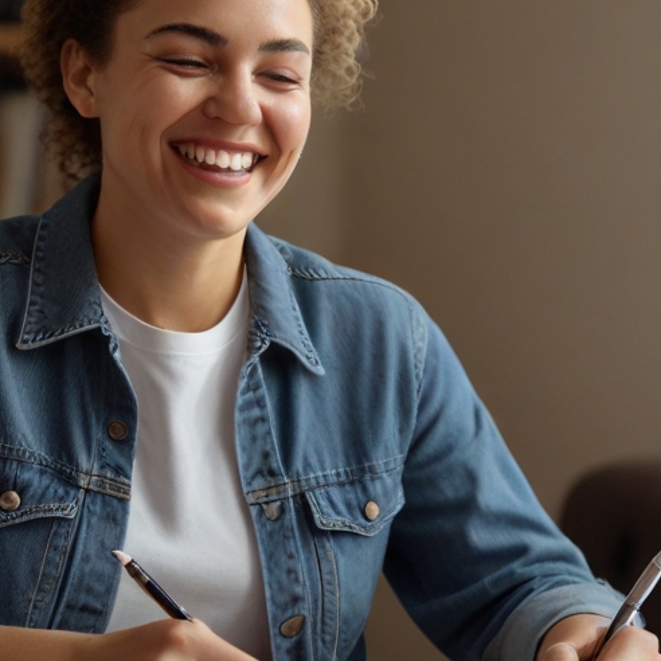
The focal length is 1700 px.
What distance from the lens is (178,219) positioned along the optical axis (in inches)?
66.7

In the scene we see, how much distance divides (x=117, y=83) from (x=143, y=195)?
0.41ft

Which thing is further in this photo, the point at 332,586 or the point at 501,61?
the point at 501,61

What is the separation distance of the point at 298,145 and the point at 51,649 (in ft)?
2.26

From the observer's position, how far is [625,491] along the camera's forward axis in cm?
228

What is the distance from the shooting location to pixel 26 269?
65.6 inches

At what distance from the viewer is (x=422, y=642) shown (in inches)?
141

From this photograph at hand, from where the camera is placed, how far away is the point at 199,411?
1.67 meters

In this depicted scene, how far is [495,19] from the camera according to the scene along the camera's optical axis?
3346 mm

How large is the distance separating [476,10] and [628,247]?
0.67 meters

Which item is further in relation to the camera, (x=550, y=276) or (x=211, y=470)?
(x=550, y=276)

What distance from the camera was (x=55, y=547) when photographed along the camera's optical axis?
155 cm

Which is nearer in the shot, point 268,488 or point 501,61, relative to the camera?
point 268,488

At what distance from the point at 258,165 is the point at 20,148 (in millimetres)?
1767

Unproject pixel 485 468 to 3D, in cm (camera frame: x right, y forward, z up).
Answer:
(16, 174, -14)

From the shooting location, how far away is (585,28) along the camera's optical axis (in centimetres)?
311

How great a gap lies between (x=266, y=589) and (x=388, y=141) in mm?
2185

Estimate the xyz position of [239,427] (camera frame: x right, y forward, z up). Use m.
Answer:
(-0.09, 1.65, -0.09)

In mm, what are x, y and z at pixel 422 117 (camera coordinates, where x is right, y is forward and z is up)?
(191, 3571, 445)

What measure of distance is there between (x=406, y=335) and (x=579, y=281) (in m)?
1.41

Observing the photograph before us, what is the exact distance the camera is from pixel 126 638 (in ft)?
4.07
